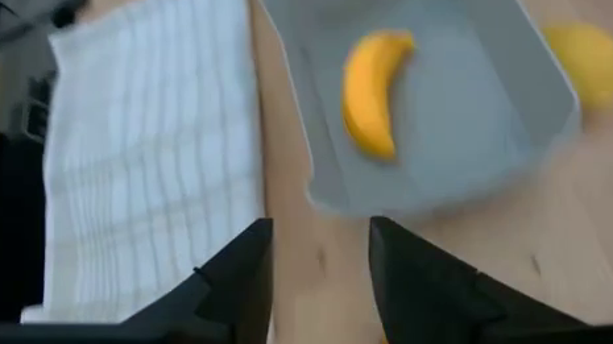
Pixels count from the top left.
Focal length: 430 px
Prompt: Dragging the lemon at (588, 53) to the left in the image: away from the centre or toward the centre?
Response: toward the centre

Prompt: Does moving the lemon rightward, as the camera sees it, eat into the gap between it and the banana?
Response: no

